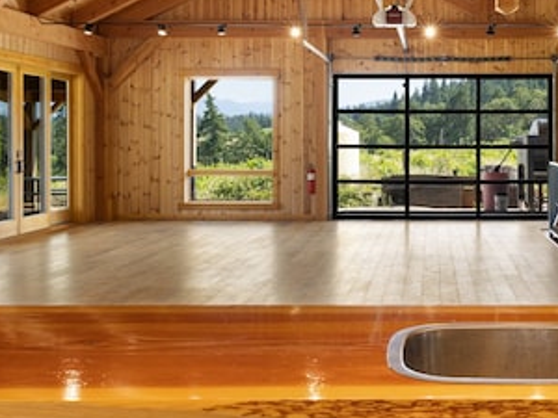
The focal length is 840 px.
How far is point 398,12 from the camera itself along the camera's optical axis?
1010 cm

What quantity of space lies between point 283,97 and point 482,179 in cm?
346

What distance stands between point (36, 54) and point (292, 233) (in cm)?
429

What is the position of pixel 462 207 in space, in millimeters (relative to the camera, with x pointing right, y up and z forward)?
(2956, 24, 13308)

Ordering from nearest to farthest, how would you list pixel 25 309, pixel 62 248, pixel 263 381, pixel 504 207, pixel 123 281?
pixel 263 381 < pixel 25 309 < pixel 123 281 < pixel 62 248 < pixel 504 207

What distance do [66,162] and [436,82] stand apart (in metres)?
5.90

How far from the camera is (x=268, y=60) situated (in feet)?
44.2

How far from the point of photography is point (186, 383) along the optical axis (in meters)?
1.53

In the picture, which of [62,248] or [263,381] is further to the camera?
[62,248]

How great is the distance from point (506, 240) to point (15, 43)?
22.5ft

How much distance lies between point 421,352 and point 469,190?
38.4ft

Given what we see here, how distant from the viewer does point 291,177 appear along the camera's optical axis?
13485 mm

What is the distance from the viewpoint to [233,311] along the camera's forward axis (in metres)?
2.16

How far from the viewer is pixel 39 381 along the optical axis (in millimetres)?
1579

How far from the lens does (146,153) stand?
13759 millimetres

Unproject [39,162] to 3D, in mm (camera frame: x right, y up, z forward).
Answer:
(-3323, 668, 12380)

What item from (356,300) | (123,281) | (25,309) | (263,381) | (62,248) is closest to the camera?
(263,381)

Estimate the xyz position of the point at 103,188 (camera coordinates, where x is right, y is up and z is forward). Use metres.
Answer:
(-2.75, 0.34, 13.85)

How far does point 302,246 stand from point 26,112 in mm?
4534

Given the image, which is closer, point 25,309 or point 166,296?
point 25,309

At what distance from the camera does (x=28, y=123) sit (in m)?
12.1

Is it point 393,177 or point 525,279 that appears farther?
point 393,177

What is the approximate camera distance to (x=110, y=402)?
1.45 m
